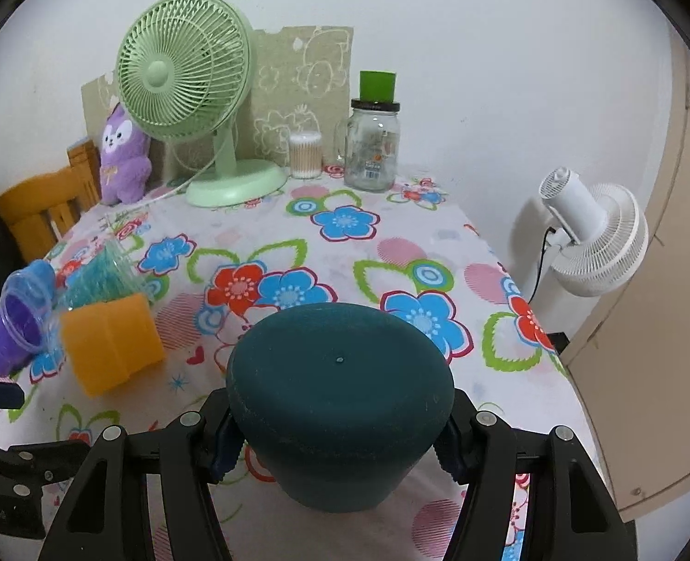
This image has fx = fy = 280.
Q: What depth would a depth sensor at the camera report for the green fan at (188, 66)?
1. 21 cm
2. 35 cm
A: 1.
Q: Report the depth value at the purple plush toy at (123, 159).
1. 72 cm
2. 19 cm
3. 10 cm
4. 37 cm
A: 4.
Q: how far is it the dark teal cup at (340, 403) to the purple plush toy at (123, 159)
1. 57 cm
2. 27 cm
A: 1.
